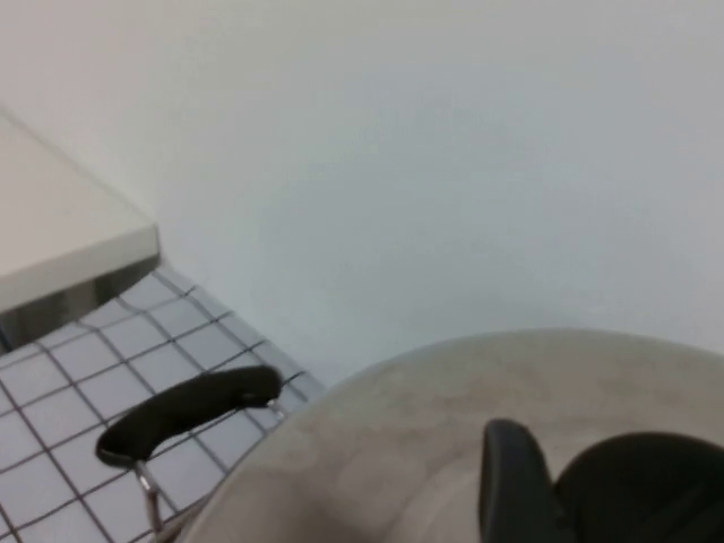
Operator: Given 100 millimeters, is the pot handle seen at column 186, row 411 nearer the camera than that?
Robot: no
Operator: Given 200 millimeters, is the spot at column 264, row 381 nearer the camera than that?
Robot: no
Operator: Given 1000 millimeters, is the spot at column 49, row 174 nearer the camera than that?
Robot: yes
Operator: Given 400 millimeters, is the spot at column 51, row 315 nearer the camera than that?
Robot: no
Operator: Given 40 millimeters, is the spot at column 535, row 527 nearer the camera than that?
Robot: no
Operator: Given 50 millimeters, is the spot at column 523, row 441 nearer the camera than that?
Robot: no
